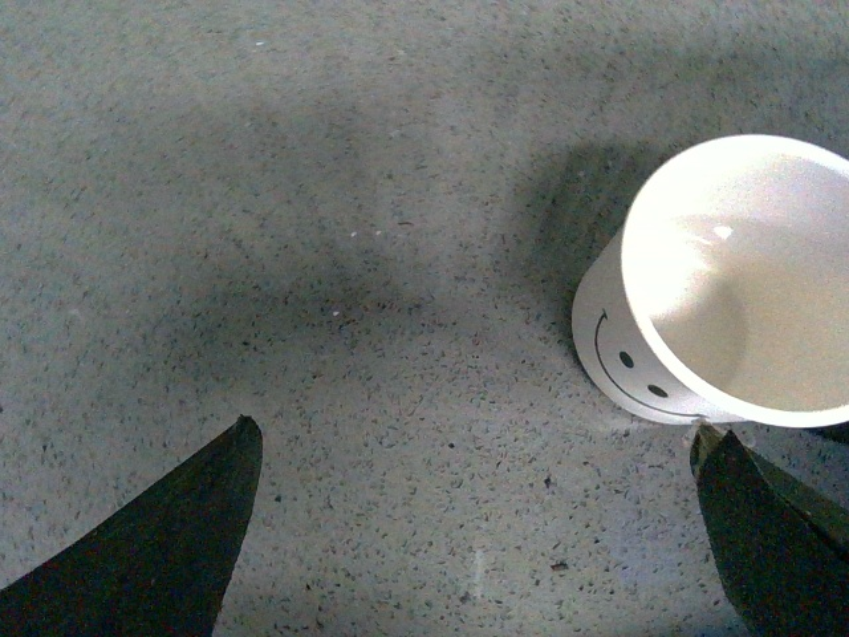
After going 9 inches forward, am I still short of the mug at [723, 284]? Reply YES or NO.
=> NO
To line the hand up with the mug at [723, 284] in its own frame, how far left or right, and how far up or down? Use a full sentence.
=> To center the mug at [723, 284] on the tool axis, the gripper moves 13.1 centimeters to the right and 3.6 centimeters down.
